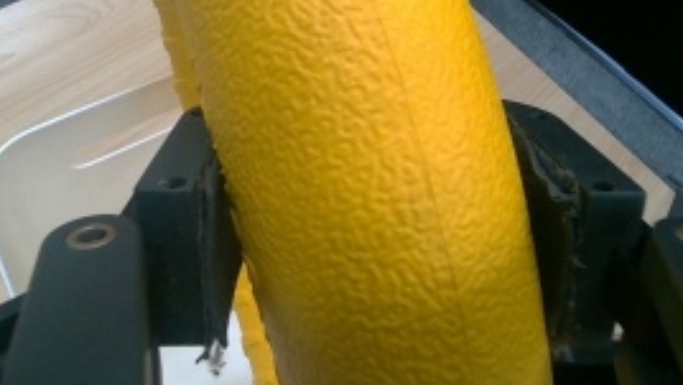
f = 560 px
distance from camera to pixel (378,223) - 7.2 cm
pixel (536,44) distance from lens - 146.3 cm
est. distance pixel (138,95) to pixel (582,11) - 134.9 cm
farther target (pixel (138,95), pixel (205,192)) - pixel (138,95)
